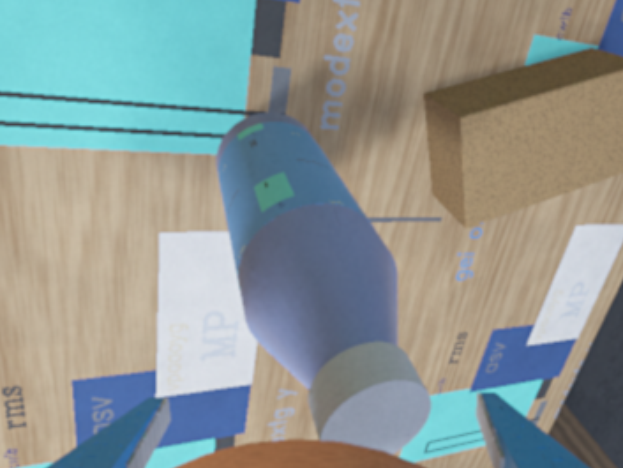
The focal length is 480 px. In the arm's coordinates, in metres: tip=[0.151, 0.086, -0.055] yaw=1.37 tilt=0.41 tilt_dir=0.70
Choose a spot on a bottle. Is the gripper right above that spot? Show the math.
Bottle: at (318, 283)
Where the gripper would land: (319, 391)
Gap right in the picture ~ 0.003 m
Gap up in the picture ~ 0.033 m
Picture right, in the arm's axes = (cos(yaw), sin(yaw)) = (cos(1.37), sin(1.37)) = (0.199, 0.980)
Picture up, in the arm's axes = (-sin(yaw), cos(yaw)) = (-0.980, 0.199)
Move = gap right * picture right + gap up * picture up = 0.003 * (0.199, 0.980) + 0.033 * (-0.980, 0.199) = (-0.032, 0.010) m
Target = tip + move = (0.151, 0.086) + (-0.032, 0.010) = (0.119, 0.096) m
Distance to move = sqrt((-0.032)**2 + 0.010**2) = 0.034 m
Lined up (within 0.02 m)? 0.034 >= 0.02, so no
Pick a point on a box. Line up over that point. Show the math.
Box: at (532, 133)
Where the gripper would land: (319, 391)
Gap right in the picture ~ 0.145 m
Gap up in the picture ~ 0.029 m
Picture right, in the arm's axes = (cos(yaw), sin(yaw)) = (cos(1.37), sin(1.37)) = (0.199, 0.980)
Picture up, in the arm's axes = (-sin(yaw), cos(yaw)) = (-0.980, 0.199)
Move = gap right * picture right + gap up * picture up = 0.145 * (0.199, 0.980) + 0.029 * (-0.980, 0.199) = (0.000, 0.148) m
Target = tip + move = (0.151, 0.086) + (0.000, 0.148) = (0.151, 0.234) m
Distance to move = sqrt(0.000**2 + 0.148**2) = 0.148 m
Lined up before the move (within 0.02 m)? 0.148 >= 0.02, so no
